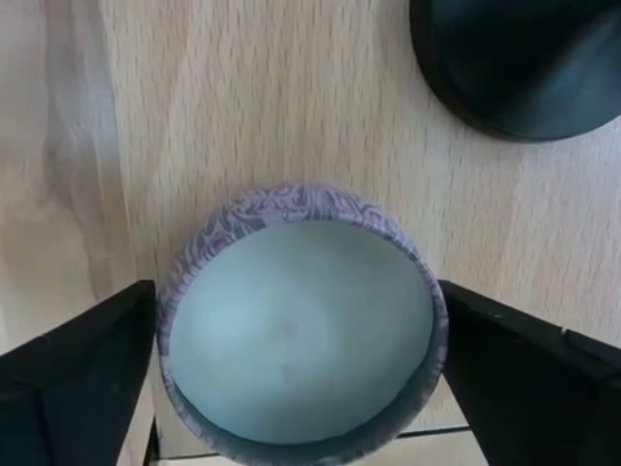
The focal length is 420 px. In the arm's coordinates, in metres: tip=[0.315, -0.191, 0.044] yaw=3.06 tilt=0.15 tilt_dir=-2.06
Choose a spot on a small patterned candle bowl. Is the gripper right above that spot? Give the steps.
Small patterned candle bowl: at (294, 322)
Spot straight below the gripper: (301, 304)
Error right in the picture ≈ -0.003 m
Error up in the picture ≈ 0.000 m
Picture right, in the arm's axes = (cos(yaw), sin(yaw)) = (cos(3.06), sin(3.06)) = (-0.997, 0.082)
Picture up, in the arm's axes = (-sin(yaw), cos(yaw)) = (-0.082, -0.997)
Move = error right × picture right + error up × picture up = -0.003 × (-0.997, 0.082) + 0.000 × (-0.082, -0.997) = (0.003, 0.000) m
Target = tip + move = (0.315, -0.191) + (0.003, 0.000) = (0.318, -0.191) m
Distance to move = √(0.003² + 0.000²) = 0.003 m
Lined up (within 0.02 m)? 0.003 < 0.02, so yes
